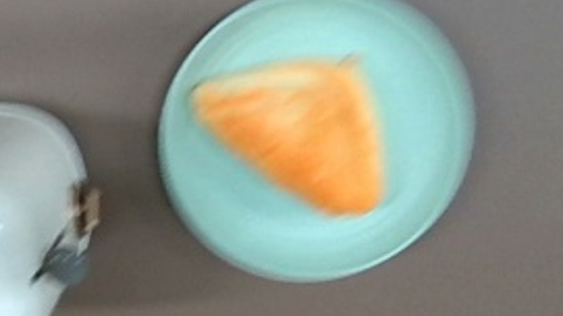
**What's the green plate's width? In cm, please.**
20.8

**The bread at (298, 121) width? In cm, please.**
10.0

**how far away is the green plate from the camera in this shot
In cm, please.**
57.3

